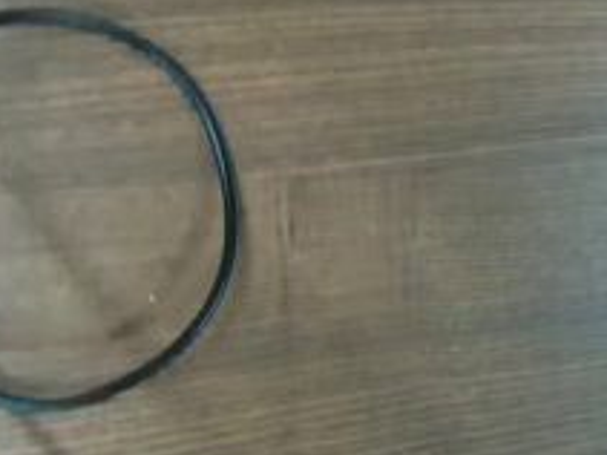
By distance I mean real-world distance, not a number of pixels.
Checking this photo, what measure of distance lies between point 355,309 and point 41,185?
9.0 cm

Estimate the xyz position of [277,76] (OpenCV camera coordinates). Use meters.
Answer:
(-0.006, -0.042, 0.260)

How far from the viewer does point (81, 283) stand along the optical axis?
0.250 meters

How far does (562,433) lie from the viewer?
0.284 metres

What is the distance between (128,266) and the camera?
25.2cm

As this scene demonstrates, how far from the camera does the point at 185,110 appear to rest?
255 mm

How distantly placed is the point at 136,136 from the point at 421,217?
0.083 meters

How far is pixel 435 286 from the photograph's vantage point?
273 millimetres

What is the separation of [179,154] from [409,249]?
2.77 inches

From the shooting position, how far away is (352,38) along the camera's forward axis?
0.265 meters

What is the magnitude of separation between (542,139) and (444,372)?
0.077 m

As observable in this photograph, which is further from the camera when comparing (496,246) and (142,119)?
(496,246)

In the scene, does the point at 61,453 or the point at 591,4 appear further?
the point at 591,4

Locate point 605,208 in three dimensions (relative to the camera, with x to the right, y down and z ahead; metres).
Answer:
(0.096, -0.006, 0.286)

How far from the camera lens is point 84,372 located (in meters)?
0.250

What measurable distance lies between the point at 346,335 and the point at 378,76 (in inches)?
2.93

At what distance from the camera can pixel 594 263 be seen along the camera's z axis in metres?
0.285

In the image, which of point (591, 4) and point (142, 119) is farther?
point (591, 4)

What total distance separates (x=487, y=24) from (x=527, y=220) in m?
0.061

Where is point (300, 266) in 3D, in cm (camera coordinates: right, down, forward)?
(0.0, 1.1, 26.3)

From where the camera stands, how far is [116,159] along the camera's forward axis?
0.251 metres
